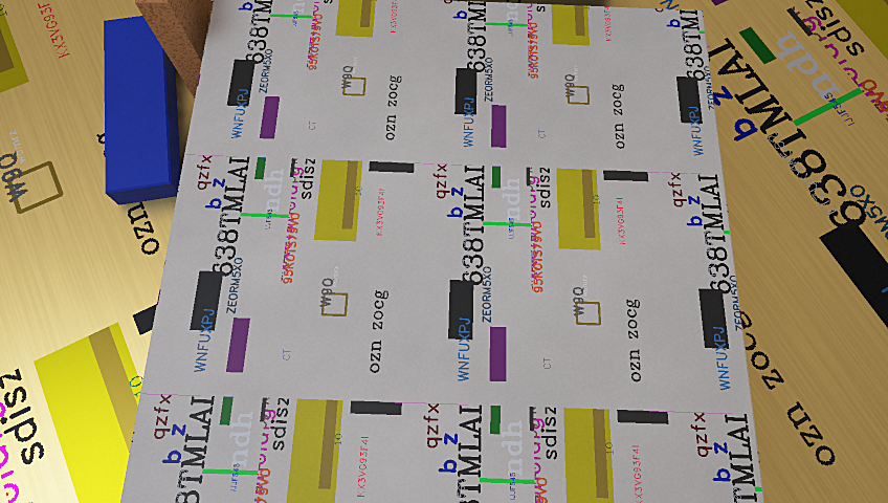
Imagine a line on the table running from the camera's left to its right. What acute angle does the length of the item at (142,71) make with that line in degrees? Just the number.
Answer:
80
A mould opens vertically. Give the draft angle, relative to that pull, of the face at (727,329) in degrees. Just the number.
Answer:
90
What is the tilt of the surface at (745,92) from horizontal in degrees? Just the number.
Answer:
0
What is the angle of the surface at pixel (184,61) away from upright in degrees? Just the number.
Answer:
0
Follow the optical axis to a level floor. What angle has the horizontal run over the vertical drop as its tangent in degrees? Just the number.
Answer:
19
